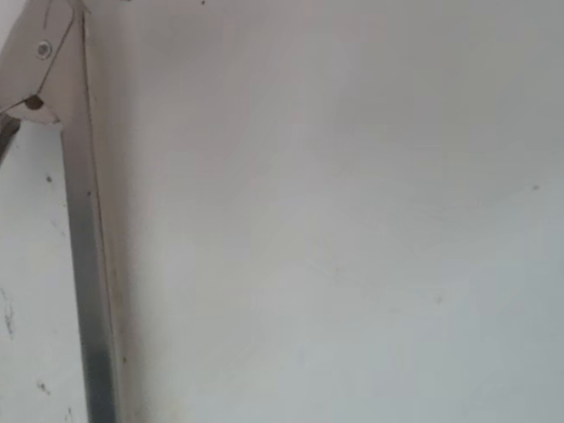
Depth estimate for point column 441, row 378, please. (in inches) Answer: Maybe 6 inches.
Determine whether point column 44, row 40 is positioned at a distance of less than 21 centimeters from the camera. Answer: yes
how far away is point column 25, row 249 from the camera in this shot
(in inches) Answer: Approximately 6 inches.
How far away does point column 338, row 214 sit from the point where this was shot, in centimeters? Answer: 15 centimeters.
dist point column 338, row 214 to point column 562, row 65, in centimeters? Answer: Roughly 6 centimeters.
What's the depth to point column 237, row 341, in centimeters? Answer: 15 centimeters or so.
